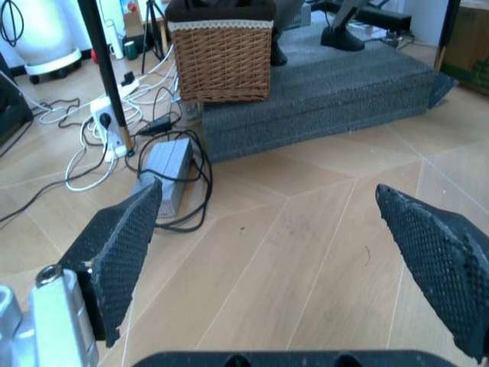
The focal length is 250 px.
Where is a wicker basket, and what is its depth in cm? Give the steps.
Pixel: (223, 55)
Edge pixels: (176, 62), (268, 59)
Apparent span = √((268 − 176)² + (62 − 59)²) = 92 px
True span ≈ 28.5 cm
Distance from the camera = focal length × true span ÷ apparent span = 250 × 28.5 ÷ 92 = 77.4 cm
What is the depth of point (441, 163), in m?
0.684
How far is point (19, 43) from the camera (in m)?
1.734
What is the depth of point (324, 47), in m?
1.093
